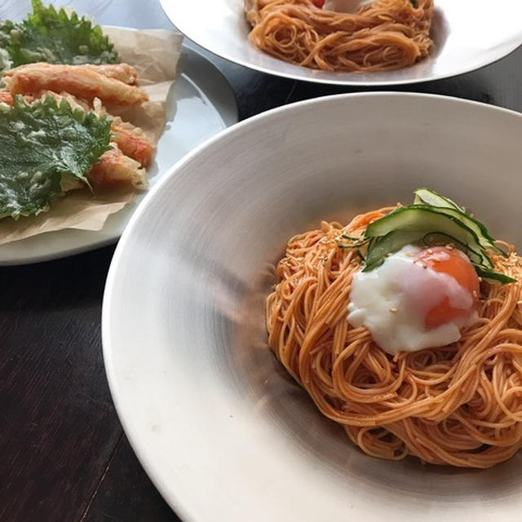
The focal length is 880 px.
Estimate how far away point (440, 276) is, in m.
0.388
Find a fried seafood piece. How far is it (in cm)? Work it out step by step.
Pixel: (73, 83)
Edges: (5, 73), (147, 95)
Size in pixels = sqrt((147 - 5)^2 + (95 - 73)^2) = 144 px
Real size: about 8.6 cm
Distance = focal length * real size / size in pixels = 880 * 8.6 / 144 = 52.6 cm
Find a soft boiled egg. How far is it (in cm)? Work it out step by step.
Pixel: (415, 298)
Edges: (348, 316), (477, 281)
Size in pixels = sqrt((477 - 348)^2 + (316 - 281)^2) = 134 px
Real size: about 5.9 cm
Distance = focal length * real size / size in pixels = 880 * 5.9 / 134 = 38.7 cm
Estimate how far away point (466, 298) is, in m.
0.394
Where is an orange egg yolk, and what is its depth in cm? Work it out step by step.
Pixel: (460, 276)
Edges: (447, 246), (452, 320)
Size in pixels = sqrt((452 - 447)^2 + (320 - 246)^2) = 74 px
Real size: about 3.3 cm
Distance = focal length * real size / size in pixels = 880 * 3.3 / 74 = 39.2 cm
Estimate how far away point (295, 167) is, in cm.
44.6
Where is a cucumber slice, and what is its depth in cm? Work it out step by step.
Pixel: (426, 226)
Edges: (371, 223), (477, 237)
Size in pixels = sqrt((477 - 371)^2 + (237 - 223)^2) = 107 px
Real size: about 4.9 cm
Distance = focal length * real size / size in pixels = 880 * 4.9 / 107 = 40.3 cm
